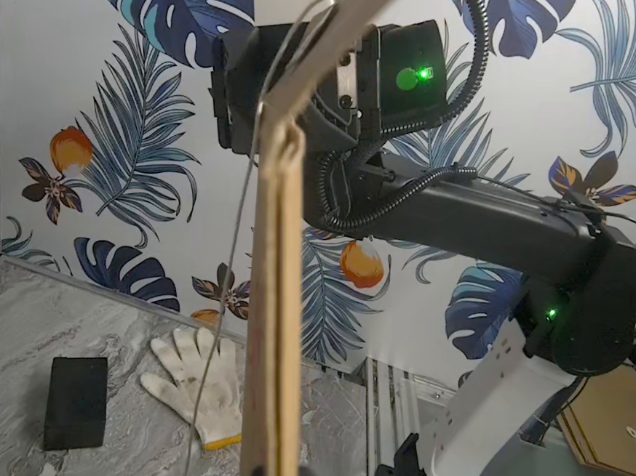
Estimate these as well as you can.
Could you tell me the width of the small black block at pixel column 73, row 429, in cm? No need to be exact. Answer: About 7cm.
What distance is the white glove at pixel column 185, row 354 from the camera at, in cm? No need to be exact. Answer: About 78cm.
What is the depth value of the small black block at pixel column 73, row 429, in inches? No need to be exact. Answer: About 23in.
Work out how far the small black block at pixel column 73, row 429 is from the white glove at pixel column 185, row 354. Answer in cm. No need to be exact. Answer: About 21cm.
